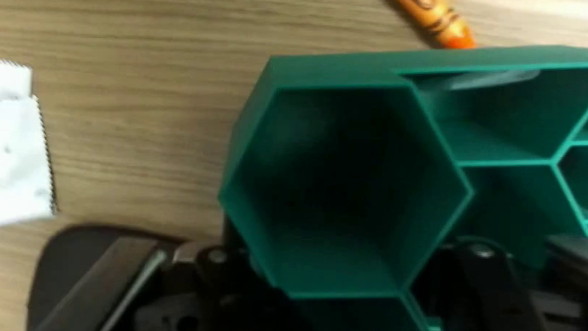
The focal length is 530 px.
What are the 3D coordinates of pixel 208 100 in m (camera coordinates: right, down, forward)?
(-0.053, -0.040, 0.325)

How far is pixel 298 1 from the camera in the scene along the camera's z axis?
0.298 m

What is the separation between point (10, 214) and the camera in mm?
369

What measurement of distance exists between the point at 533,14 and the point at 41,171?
0.314 meters

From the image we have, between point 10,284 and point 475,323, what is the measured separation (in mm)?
400

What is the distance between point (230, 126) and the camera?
328 millimetres

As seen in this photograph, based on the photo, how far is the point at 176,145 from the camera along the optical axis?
33.9cm

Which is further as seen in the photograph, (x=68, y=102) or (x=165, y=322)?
(x=68, y=102)

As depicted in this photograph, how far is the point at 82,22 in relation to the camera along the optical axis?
0.322 m

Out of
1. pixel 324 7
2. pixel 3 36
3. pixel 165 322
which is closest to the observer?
pixel 165 322

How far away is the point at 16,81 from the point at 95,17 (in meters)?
0.075

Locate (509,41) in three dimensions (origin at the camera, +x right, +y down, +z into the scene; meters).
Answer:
(0.110, -0.064, 0.292)

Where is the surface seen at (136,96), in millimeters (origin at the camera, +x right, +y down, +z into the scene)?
(-101, -44, 332)

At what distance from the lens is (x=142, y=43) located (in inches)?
12.59

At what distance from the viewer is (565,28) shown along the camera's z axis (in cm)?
28.6

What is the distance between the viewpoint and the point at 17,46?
0.334 metres

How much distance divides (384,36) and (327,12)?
34mm

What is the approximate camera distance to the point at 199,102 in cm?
32.6

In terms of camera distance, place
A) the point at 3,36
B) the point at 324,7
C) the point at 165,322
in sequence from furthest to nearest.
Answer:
the point at 3,36
the point at 324,7
the point at 165,322

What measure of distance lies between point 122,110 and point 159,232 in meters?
0.087

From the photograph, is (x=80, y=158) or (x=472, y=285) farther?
(x=80, y=158)

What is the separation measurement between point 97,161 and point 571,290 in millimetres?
302

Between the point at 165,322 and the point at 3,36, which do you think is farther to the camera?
the point at 3,36
